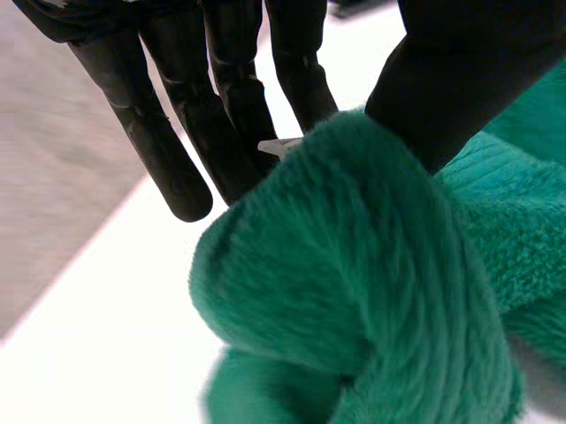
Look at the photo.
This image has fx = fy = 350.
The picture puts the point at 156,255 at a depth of 45.3 cm.
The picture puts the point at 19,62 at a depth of 49.3 cm.
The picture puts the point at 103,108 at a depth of 57.5 cm.
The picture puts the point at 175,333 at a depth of 34.6 cm.
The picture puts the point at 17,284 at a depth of 50.6 cm.
